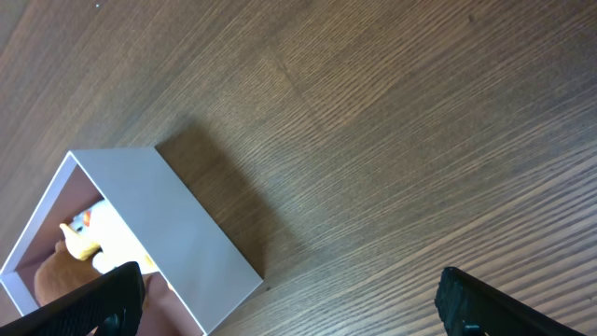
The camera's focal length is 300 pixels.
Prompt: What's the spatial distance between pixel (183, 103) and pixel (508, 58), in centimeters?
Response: 28.8 centimeters

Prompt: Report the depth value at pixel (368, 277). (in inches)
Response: 10.5 inches

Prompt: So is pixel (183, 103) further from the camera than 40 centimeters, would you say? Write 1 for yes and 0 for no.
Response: 0

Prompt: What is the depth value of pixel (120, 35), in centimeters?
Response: 33.5 centimeters

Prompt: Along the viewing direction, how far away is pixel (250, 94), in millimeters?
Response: 287 millimeters

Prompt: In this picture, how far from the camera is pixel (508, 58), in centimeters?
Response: 21.4 centimeters

